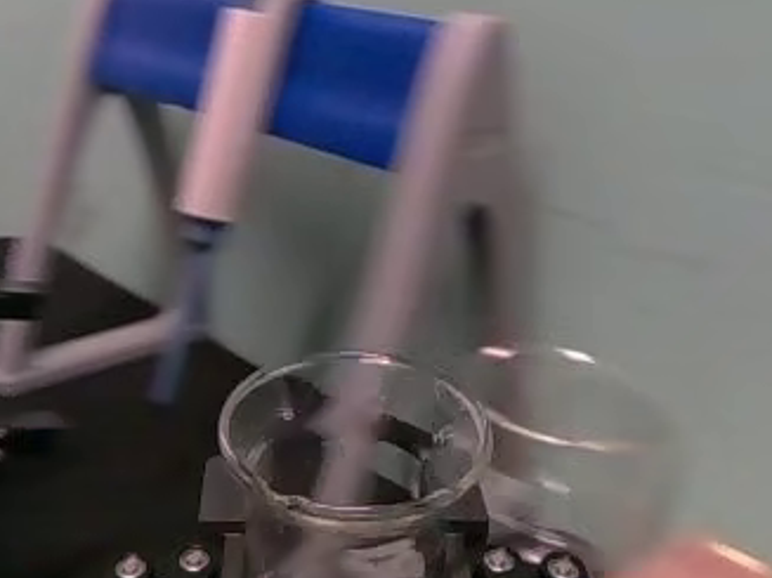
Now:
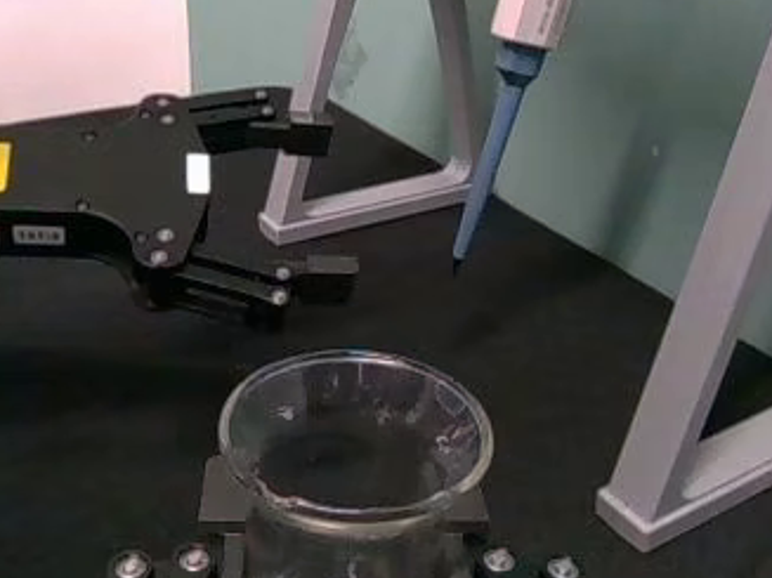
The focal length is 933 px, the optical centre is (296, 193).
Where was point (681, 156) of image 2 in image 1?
[357, 302]
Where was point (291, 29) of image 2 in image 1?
[24, 185]
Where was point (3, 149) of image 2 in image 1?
out of view
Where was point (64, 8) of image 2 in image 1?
out of view
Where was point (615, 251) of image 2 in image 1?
[311, 386]
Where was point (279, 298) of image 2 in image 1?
out of view
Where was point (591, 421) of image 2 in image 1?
hidden
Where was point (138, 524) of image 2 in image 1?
out of view
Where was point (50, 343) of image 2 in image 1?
out of view
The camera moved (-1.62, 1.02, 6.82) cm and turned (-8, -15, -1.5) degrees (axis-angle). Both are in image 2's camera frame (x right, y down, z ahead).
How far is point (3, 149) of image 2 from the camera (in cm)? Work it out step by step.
Same point in image 1: out of view, so can't triangulate
Estimated depth: about 33.2 cm
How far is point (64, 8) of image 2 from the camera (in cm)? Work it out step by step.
Same point in image 1: out of view, so can't triangulate
Estimated depth: about 102.4 cm
